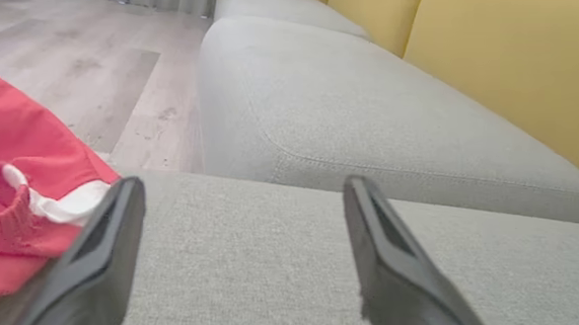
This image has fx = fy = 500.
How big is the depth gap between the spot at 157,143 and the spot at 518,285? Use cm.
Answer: 102.1 cm
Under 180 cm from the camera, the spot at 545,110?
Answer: Yes
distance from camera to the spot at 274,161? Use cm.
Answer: 67.1 cm
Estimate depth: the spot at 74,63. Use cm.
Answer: 189.8 cm
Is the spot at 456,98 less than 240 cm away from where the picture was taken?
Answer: Yes
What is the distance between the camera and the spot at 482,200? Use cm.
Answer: 74.4 cm
